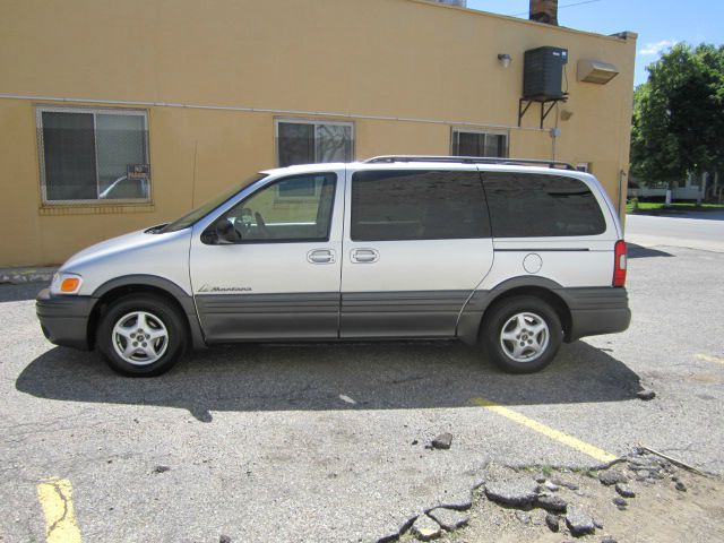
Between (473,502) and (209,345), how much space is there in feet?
9.09

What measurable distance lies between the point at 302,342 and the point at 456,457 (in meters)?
1.88

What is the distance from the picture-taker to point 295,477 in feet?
11.5

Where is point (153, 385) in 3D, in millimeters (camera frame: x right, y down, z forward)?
(-1663, 906, 4875)

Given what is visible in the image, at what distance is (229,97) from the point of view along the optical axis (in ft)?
34.8

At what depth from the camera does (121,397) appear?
4609 millimetres

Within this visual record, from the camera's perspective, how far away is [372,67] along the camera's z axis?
11859 millimetres

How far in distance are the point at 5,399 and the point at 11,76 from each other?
664 centimetres

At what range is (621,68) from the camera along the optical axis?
15523 millimetres

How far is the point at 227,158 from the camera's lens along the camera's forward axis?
1073 cm

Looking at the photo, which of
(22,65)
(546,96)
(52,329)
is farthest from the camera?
(546,96)

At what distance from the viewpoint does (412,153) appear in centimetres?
1260

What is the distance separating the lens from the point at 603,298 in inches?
208

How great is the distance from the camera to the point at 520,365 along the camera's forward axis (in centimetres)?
527

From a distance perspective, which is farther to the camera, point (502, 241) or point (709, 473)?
point (502, 241)

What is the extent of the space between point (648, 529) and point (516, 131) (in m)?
11.9

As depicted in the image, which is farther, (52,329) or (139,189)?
(139,189)

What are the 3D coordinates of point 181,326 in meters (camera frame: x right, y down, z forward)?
(-1.47, 0.45, 4.98)

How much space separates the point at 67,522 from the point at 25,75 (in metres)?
8.40

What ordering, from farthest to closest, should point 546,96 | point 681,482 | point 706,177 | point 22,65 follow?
point 706,177, point 546,96, point 22,65, point 681,482

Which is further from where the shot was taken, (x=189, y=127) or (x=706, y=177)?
(x=706, y=177)

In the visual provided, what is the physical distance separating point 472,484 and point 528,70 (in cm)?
1211

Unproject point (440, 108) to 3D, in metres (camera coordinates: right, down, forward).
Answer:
(1.63, -3.40, 12.72)
